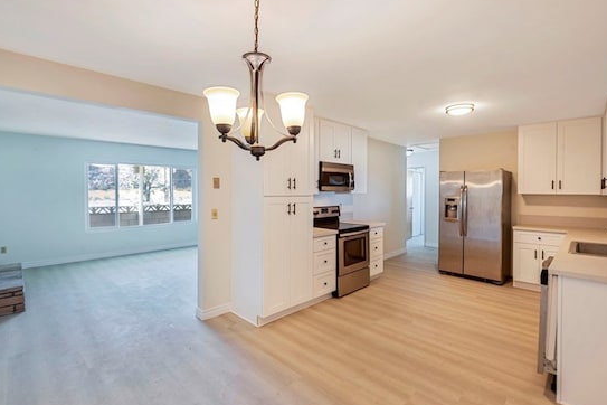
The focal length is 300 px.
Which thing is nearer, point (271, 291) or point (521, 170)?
point (271, 291)

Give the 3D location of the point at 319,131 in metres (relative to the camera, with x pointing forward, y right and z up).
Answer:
(4.35, 0.21, 0.99)

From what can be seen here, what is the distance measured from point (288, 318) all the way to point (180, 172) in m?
5.68

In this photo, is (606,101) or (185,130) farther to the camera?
(185,130)

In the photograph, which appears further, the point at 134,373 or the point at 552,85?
the point at 552,85

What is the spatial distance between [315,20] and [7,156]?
244 inches

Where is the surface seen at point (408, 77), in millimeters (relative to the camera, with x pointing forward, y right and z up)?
(2842, 956, 1134)

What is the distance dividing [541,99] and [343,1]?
2.95 meters

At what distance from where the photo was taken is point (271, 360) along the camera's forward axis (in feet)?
8.22

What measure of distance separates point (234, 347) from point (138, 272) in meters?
3.40

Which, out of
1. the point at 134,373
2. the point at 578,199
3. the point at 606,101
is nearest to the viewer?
the point at 134,373

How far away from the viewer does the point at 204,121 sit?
11.1ft

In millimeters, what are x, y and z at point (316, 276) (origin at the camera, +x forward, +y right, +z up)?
(3725, 159, -921)

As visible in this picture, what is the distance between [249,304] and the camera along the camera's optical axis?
3277 millimetres

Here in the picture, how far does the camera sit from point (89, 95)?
8.67 ft

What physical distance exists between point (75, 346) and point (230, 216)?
188 centimetres

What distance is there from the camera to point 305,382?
222cm

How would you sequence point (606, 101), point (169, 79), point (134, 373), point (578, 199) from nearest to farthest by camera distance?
point (134, 373), point (169, 79), point (606, 101), point (578, 199)

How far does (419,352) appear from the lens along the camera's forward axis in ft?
8.62

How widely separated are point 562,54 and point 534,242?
9.29ft

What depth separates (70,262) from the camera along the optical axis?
5.88 m

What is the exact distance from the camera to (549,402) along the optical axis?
6.58 ft

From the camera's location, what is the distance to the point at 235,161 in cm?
349
